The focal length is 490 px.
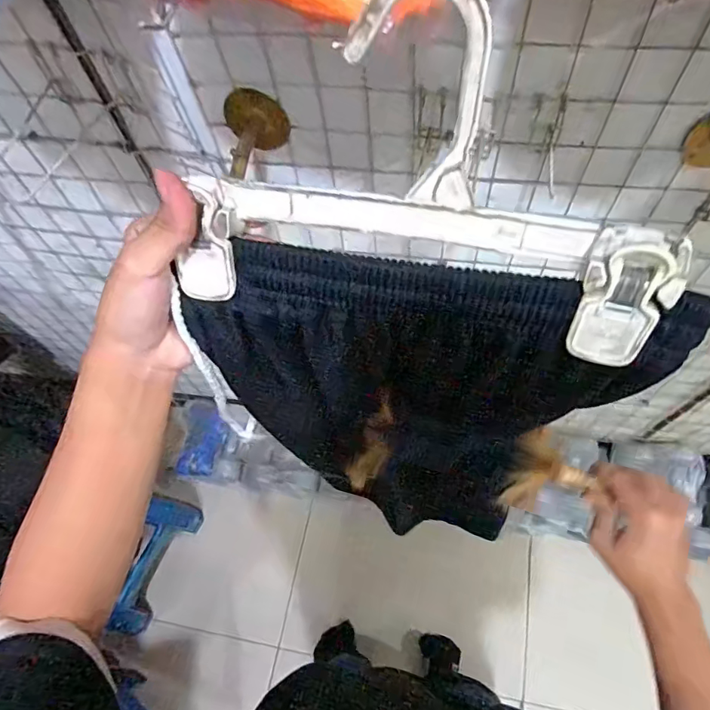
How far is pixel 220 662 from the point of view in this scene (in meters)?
1.15

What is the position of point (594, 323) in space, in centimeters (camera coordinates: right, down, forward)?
(11.2, -1.4, 22.7)

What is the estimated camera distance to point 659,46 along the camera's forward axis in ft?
1.47

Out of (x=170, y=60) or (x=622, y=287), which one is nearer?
(x=622, y=287)

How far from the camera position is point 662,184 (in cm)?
56.7

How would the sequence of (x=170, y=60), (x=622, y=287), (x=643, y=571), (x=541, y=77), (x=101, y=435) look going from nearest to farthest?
(x=622, y=287)
(x=101, y=435)
(x=643, y=571)
(x=541, y=77)
(x=170, y=60)

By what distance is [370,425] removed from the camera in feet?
1.33

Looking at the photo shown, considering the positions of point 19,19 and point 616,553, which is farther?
point 19,19

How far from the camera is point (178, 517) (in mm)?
1223

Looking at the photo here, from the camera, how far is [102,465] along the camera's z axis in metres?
0.30

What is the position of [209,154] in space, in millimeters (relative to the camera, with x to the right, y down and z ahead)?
(-186, -254, 650)

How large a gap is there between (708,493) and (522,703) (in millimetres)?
713

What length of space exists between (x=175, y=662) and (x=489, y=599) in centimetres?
84.8

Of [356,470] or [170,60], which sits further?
[170,60]

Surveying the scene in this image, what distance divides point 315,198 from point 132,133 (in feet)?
1.65

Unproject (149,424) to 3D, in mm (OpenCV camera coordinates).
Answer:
(-128, 44, 305)

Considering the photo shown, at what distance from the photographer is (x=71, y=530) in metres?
0.30

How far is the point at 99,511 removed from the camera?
30.4cm

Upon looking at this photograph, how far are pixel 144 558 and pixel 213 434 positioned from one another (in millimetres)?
349

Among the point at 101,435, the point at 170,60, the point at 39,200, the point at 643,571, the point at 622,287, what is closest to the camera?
the point at 622,287

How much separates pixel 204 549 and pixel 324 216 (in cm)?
128.6

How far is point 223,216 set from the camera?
250 millimetres

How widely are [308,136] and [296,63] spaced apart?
85 millimetres
